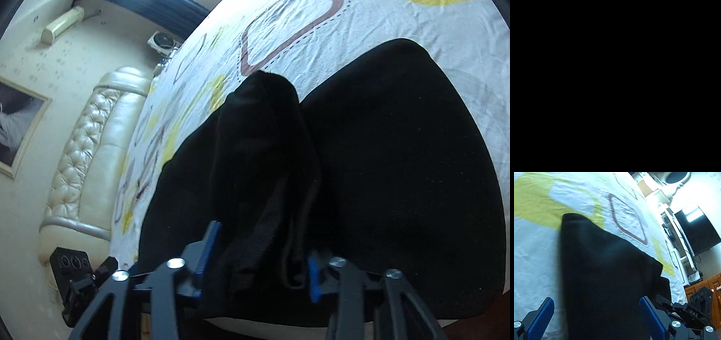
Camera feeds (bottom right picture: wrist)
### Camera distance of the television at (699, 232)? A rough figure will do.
around 1.6 m

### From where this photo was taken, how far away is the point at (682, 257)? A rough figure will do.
around 1.6 m

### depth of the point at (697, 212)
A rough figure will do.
around 1.7 m

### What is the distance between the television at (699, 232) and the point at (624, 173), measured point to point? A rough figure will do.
around 1.3 m

